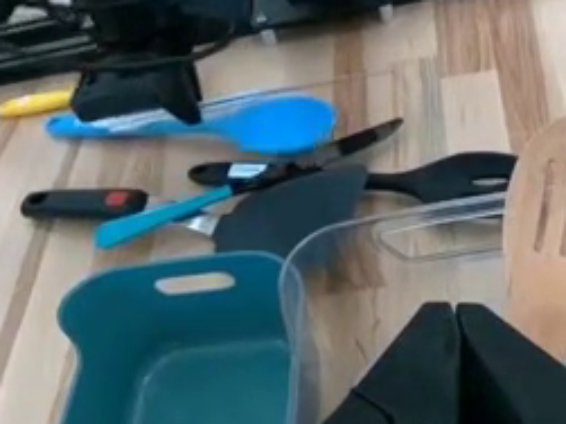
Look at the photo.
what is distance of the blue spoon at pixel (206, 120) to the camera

59.1 cm

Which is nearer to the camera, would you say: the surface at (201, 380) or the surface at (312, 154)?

The surface at (201, 380)

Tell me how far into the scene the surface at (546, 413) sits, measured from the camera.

6.6 cm

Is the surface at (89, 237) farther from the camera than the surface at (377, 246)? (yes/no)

Yes

